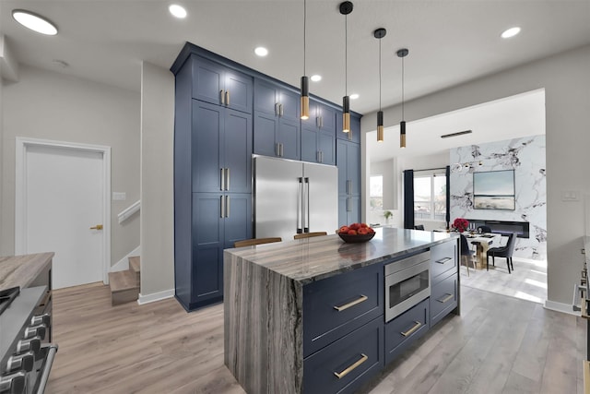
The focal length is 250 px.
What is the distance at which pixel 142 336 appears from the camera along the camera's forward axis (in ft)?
7.43

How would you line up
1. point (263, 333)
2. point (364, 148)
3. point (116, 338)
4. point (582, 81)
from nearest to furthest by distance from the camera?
point (263, 333) → point (116, 338) → point (582, 81) → point (364, 148)

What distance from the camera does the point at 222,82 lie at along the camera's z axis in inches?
119

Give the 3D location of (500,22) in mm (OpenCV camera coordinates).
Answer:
(1934, -1643, 2385)

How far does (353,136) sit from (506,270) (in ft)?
12.3

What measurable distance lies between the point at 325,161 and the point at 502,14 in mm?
2603

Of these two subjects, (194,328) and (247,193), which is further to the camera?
(247,193)

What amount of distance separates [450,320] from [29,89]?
18.1 feet

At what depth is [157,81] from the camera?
311cm

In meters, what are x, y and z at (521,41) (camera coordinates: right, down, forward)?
(2.39, -1.63, 2.67)

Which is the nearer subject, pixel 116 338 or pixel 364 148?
pixel 116 338

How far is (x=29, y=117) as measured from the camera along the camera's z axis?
3.13m

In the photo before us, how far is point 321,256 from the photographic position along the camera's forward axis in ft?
5.41

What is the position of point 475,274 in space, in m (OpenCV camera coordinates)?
(3.13, 1.34, 4.39)

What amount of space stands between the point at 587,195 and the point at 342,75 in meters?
3.03

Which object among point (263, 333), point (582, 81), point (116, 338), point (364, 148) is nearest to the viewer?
point (263, 333)

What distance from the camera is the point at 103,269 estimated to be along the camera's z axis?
3.63 meters

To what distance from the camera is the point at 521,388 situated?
164 centimetres

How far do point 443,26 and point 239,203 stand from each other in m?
2.82

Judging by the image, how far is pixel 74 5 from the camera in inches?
85.4

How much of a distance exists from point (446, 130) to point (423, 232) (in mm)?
3763

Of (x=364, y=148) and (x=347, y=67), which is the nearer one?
(x=347, y=67)

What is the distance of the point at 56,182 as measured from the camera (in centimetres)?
338
